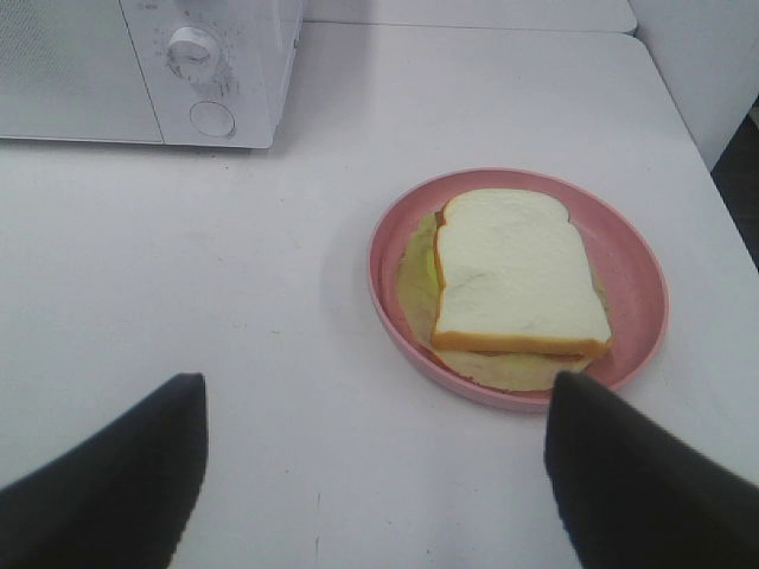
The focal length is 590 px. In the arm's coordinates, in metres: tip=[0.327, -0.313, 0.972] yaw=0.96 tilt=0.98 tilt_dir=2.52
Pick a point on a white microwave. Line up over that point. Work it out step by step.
White microwave: at (154, 71)
Going straight down, the gripper lands: below the picture
Offset right in the picture: about -0.163 m
Offset up in the picture: about 0.345 m
Picture right, in the arm's axes = (cos(yaw), sin(yaw)) = (cos(0.96), sin(0.96)) = (0.574, 0.819)
Picture up, in the arm's axes = (-sin(yaw), cos(yaw)) = (-0.819, 0.574)
Move = offset right * picture right + offset up * picture up = -0.163 * (0.574, 0.819) + 0.345 * (-0.819, 0.574) = (-0.376, 0.065) m
Target = tip + move = (0.327, -0.313) + (-0.376, 0.065) = (-0.049, -0.248) m
Length of the move = sqrt((-0.376)^2 + 0.065^2) = 0.382 m
Lined up before the move (within 0.02 m)? 0.382 >= 0.02, so no
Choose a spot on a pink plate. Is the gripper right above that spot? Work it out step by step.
Pink plate: at (625, 266)
Going straight down, the gripper lands: below the picture
Offset right in the picture: about 0.198 m
Offset up in the picture: about 0.213 m
Picture right, in the arm's axes = (cos(yaw), sin(yaw)) = (cos(0.96), sin(0.96)) = (0.574, 0.819)
Picture up, in the arm's axes = (-sin(yaw), cos(yaw)) = (-0.819, 0.574)
Move = offset right * picture right + offset up * picture up = 0.198 * (0.574, 0.819) + 0.213 * (-0.819, 0.574) = (-0.061, 0.284) m
Target = tip + move = (0.327, -0.313) + (-0.061, 0.284) = (0.266, -0.029) m
Length of the move = sqrt((-0.061)^2 + 0.284^2) = 0.290 m
Lined up (within 0.02 m)? 0.290 >= 0.02, so no
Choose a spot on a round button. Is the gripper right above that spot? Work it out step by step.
Round button: at (211, 119)
Going straight down, the gripper lands: below the picture
Offset right in the picture: about -0.127 m
Offset up in the picture: about 0.341 m
Picture right, in the arm's axes = (cos(yaw), sin(yaw)) = (cos(0.96), sin(0.96)) = (0.574, 0.819)
Picture up, in the arm's axes = (-sin(yaw), cos(yaw)) = (-0.819, 0.574)
Move = offset right * picture right + offset up * picture up = -0.127 * (0.574, 0.819) + 0.341 * (-0.819, 0.574) = (-0.352, 0.092) m
Target = tip + move = (0.327, -0.313) + (-0.352, 0.092) = (-0.025, -0.221) m
Length of the move = sqrt((-0.352)^2 + 0.092^2) = 0.364 m
Lined up (within 0.02 m)? 0.364 >= 0.02, so no
